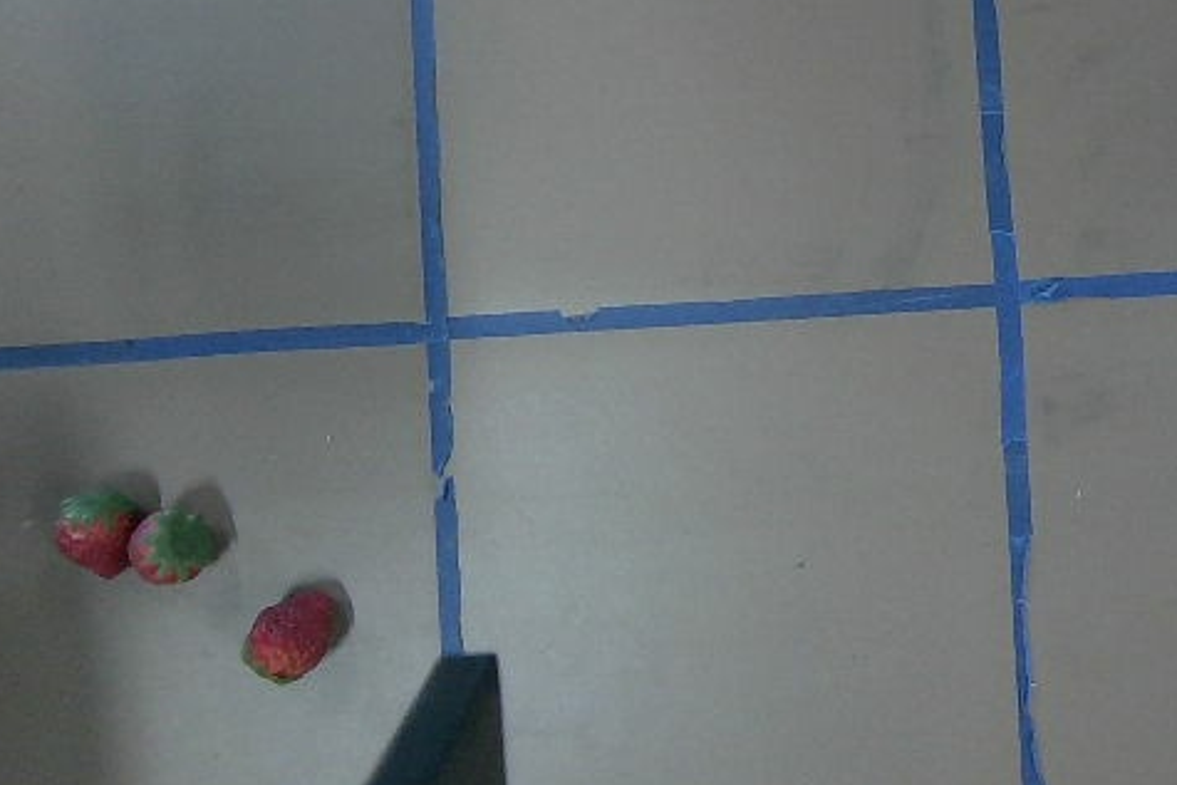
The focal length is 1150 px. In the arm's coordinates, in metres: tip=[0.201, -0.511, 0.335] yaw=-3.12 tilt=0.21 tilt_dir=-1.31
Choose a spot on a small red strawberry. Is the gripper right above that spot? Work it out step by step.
Small red strawberry: pixel (95, 523)
Spot straight below the gripper: (837, 477)
Offset right in the image ≈ -0.307 m
Offset up in the image ≈ -0.013 m
Image right, in the arm's axes = (cos(yaw), sin(yaw)) = (cos(-3.12), sin(-3.12)) = (-1.000, -0.022)
Image up, in the arm's axes = (-sin(yaw), cos(yaw)) = (0.022, -1.000)
Move = offset right * image right + offset up * image up = -0.307 * (-1.000, -0.022) + (-0.013) * (0.022, -1.000) = (0.307, 0.020) m
New position = tip + move = (0.201, -0.511) + (0.307, 0.020) = (0.508, -0.491) m
Length of the move = sqrt(0.307^2 + 0.020^2) = 0.308 m
Lined up (within 0.02 m)? 0.308 >= 0.02, so no
